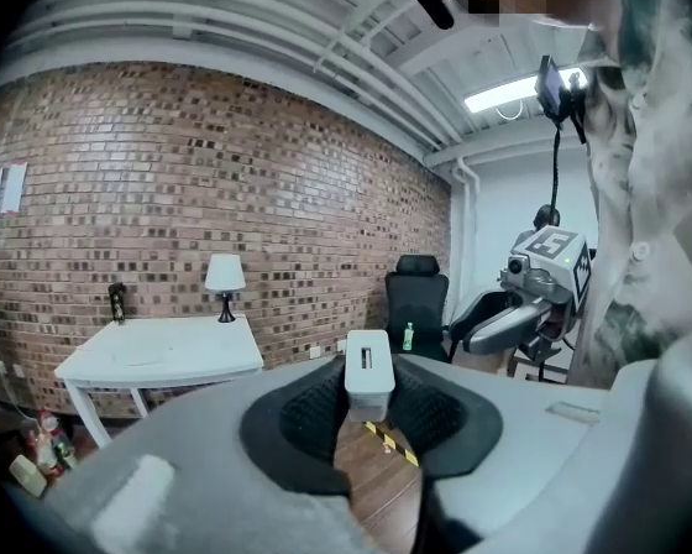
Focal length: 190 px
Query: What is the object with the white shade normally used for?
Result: It is a lamp, which is normally used to provide light.
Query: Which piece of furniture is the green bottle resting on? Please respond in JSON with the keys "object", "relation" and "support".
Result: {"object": "green bottle", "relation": "on", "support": "black office chair"}
Query: Depth to the surface at (502, 162), please. In metres, please. Answer in a sentence.
Result: I'd say 1.67 m.
Query: How far is the surface at (436, 320) from the spot near (370, 374)? In metres, please. Answer in a sentence.
Result: The distance is about 1.46 m.
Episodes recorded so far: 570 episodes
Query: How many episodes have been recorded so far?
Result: A total of 570 episodes have been recorded so far.
Query: Camera-to-spot near (370, 374) range? In metres, please. Answer in a sentence.
Result: It's 0.09 m away.
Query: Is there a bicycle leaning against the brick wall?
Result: No, there is not.
